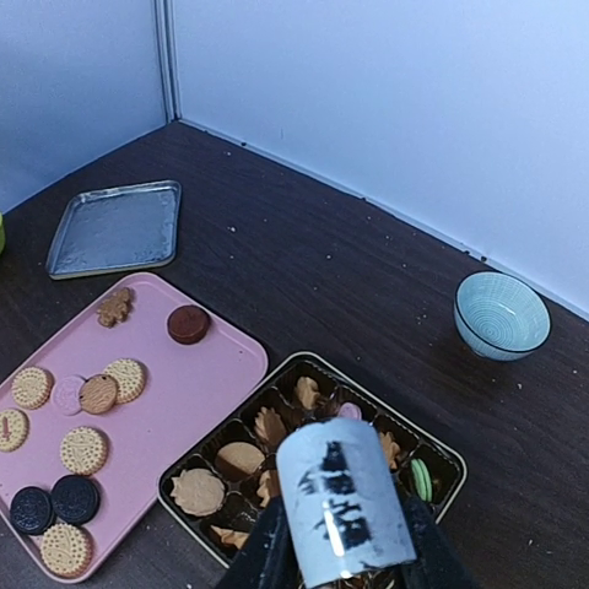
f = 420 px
**Question:** The tan cookie near 10,423 doesn't move. Which way, right or left, does the dark red cookie near 188,322 need to travel in the image to reach it?
**Answer:** left

**Question:** Tell me: which way should the gripper move sideways to line up with the pink tray near 199,381, left or right?
**Answer:** left

**Question:** To place the dark red cookie near 188,322 at the tan cookie near 10,423, would a person move it down or up in the picture?
**Answer:** down

**Question:** fingertips short of the dark red cookie near 188,322 after moving the gripper 0.51 m forward? True or false?
**Answer:** false

